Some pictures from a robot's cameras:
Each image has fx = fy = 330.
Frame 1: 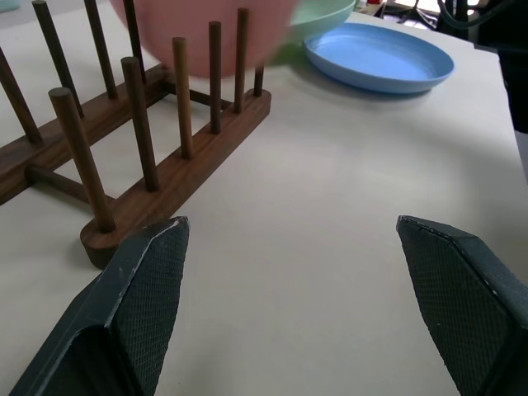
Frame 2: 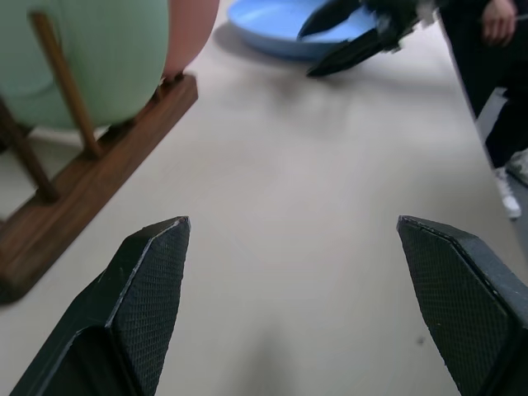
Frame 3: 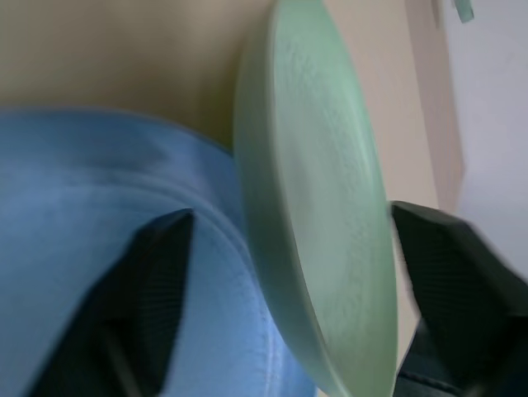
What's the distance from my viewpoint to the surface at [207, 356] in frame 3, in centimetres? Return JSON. {"answer_cm": 13.9}
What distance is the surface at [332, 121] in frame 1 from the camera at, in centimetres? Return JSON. {"answer_cm": 31.3}
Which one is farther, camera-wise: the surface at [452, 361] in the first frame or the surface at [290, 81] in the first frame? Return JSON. {"answer": "surface at [290, 81] in the first frame"}
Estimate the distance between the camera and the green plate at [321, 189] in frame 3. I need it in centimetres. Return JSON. {"answer_cm": 19.9}
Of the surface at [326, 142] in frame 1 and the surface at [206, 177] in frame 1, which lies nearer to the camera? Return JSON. {"answer": "surface at [206, 177] in frame 1"}
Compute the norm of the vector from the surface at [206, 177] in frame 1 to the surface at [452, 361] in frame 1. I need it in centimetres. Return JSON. {"answer_cm": 19.1}
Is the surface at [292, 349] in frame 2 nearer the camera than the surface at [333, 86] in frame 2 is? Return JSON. {"answer": true}
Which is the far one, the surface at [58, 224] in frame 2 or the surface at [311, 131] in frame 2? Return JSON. {"answer": "surface at [311, 131] in frame 2"}
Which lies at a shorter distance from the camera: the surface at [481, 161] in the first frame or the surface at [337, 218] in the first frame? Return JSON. {"answer": "surface at [337, 218] in the first frame"}
